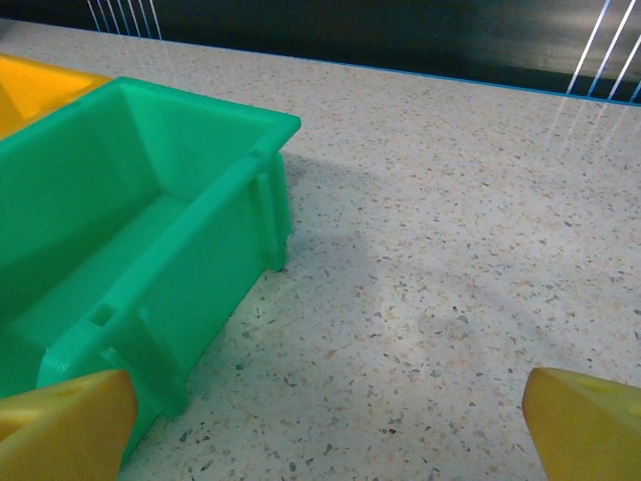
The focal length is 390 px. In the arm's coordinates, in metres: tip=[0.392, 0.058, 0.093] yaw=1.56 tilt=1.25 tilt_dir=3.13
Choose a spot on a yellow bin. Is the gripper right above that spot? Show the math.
Yellow bin: at (34, 87)
Where the gripper would land: below the picture
Gap right in the picture: about -0.188 m
Gap up in the picture: about 0.209 m
Picture right, in the arm's axes = (cos(yaw), sin(yaw)) = (cos(1.56), sin(1.56)) = (0.011, 1.000)
Picture up, in the arm's axes = (-sin(yaw), cos(yaw)) = (-1.000, 0.011)
Move = gap right * picture right + gap up * picture up = -0.188 * (0.011, 1.000) + 0.209 * (-1.000, 0.011) = (-0.211, -0.186) m
New position = tip + move = (0.392, 0.058) + (-0.211, -0.186) = (0.181, -0.128) m
Length of the move = sqrt((-0.211)^2 + (-0.186)^2) = 0.281 m
Lined up (within 0.02 m)? 0.281 >= 0.02, so no
